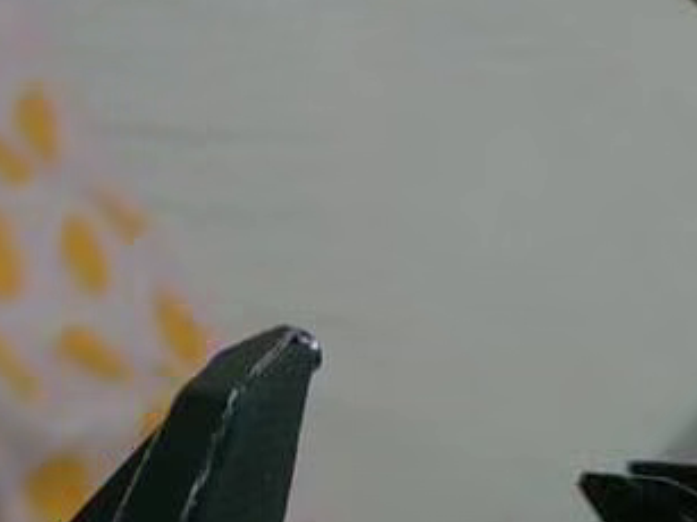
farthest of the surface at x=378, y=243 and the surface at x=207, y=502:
the surface at x=378, y=243
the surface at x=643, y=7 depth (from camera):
925 millimeters
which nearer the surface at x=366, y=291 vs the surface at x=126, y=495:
the surface at x=126, y=495
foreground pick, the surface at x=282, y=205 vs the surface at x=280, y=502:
the surface at x=280, y=502
